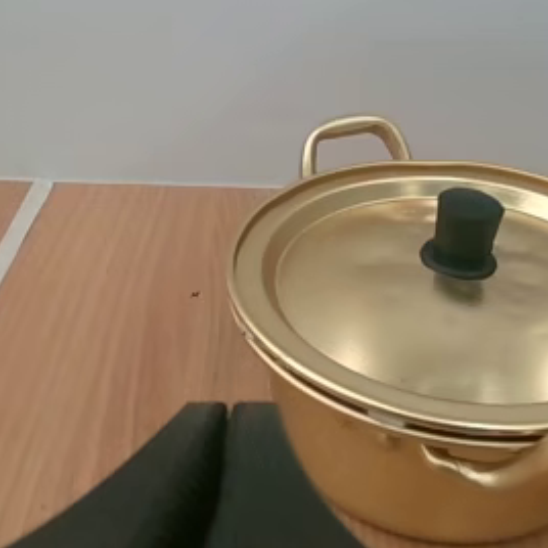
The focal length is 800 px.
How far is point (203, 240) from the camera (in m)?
0.443
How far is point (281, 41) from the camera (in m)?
0.451
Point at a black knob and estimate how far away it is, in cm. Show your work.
Location: (461, 232)
Edges: (453, 279), (475, 188)
Size in pixels = sqrt((475 - 453)^2 + (279 - 188)^2) = 94 px
Real size: about 3.4 cm
Depth = focal length * real size / size in pixels = 800 * 3.4 / 94 = 28.9 cm
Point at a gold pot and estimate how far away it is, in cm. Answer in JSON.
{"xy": [479, 352], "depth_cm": 24.9}
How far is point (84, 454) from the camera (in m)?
0.303
